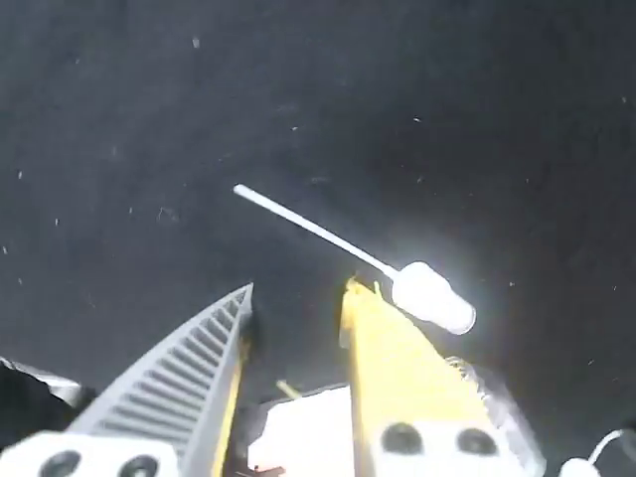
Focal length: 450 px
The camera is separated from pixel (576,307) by 0.229 metres.
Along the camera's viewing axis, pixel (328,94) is 0.168 metres out.
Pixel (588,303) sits 0.228 metres from the camera.
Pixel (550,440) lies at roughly 0.291 metres from the camera.
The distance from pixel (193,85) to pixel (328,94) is 0.050 metres.
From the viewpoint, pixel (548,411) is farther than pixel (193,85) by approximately 0.109 metres.
